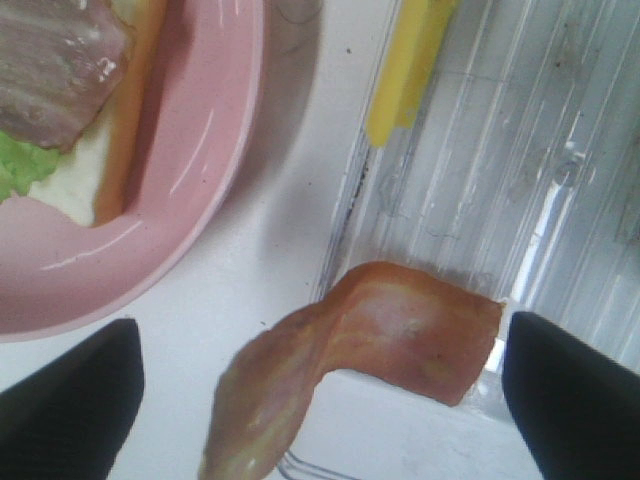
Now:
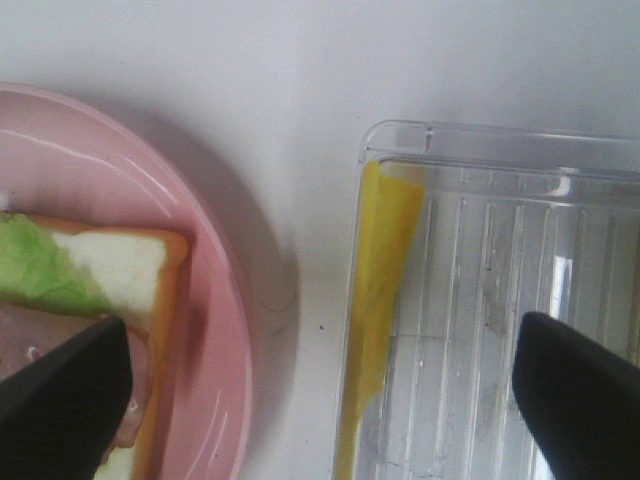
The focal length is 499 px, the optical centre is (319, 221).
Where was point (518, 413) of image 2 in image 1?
[567, 177]
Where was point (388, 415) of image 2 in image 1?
[411, 164]
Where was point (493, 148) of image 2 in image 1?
out of view
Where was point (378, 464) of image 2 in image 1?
[388, 215]
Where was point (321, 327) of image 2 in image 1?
[348, 50]
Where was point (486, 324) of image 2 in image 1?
[557, 64]
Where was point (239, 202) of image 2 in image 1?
out of view
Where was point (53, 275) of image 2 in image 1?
out of view
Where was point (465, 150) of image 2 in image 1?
out of view
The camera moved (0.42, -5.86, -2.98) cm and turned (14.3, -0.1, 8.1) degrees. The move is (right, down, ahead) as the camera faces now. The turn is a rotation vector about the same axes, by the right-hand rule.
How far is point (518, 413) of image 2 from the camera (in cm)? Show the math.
Same point in image 1: (567, 177)
Lens distortion: small
Without the rotation = (567, 177) rotated by (-14.3, 0.1, -8.1) degrees = (568, 267)
Disparity in y = 267 - 413 = -146 px
Pixels from centre = 267 - 221 = 46 px
Depth = (focal length * move down - pixels from centre * move ahead) / disparity = (499 * (-5.86) - 46 * (-2.98)) / (-146) = (-2924.14 - (-137.08)) / (-146) = -2787.06 / (-146) = 19.1 cm
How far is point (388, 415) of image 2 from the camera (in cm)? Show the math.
Same point in image 1: (411, 164)
Lens distortion: small
Without the rotation = (411, 164) rotated by (-14.3, 0.1, -8.1) degrees = (412, 276)
Disparity in y = 276 - 415 = -139 px
Pixels from centre = 276 - 221 = 55 px
Depth = (focal length * move down - pixels from centre * move ahead) / disparity = (499 * (-5.86) - 55 * (-2.98)) / (-139) = (-2924.14 - (-163.9)) / (-139) = -2760.24 / (-139) = 19.9 cm
